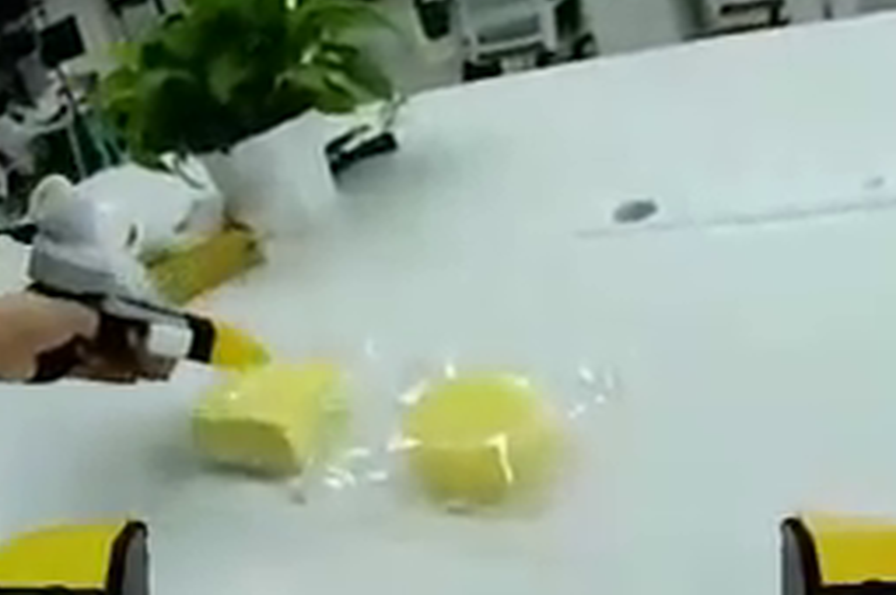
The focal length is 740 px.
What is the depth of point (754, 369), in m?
0.395
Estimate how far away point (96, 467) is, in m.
0.509
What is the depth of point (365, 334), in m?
0.585
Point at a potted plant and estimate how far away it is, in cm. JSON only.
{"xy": [229, 85], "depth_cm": 72.6}
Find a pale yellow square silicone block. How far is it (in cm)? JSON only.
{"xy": [267, 425], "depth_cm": 43.4}
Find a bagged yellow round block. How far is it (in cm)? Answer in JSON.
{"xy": [484, 435], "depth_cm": 36.4}
